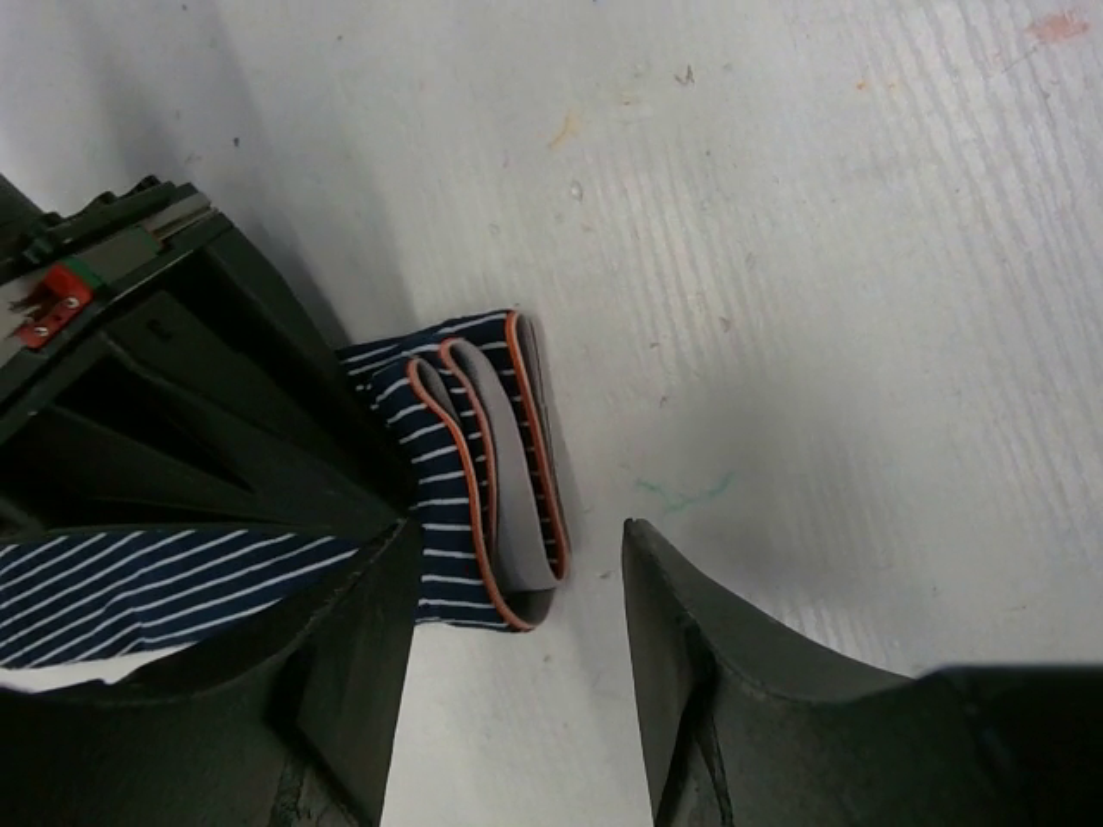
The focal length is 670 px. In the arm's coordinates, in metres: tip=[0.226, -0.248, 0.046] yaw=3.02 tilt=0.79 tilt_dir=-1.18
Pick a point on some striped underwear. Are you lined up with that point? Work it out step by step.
Striped underwear: pixel (90, 595)
Spot straight below the gripper: (587, 491)
Gap right in the image ~ -0.201 m
Gap up in the image ~ -0.065 m
Image right, in the arm's axes = (cos(yaw), sin(yaw)) = (cos(3.02), sin(3.02)) = (-0.993, 0.121)
Image up, in the arm's axes = (-sin(yaw), cos(yaw)) = (-0.121, -0.993)
Move = gap right * image right + gap up * image up = -0.201 * (-0.993, 0.121) + (-0.065) * (-0.121, -0.993) = (0.207, 0.040) m
Target = tip + move = (0.226, -0.248) + (0.207, 0.040) = (0.433, -0.208) m
Distance to move = sqrt(0.207**2 + 0.040**2) = 0.211 m
Lined up (within 0.02 m)? 0.211 >= 0.02, so no
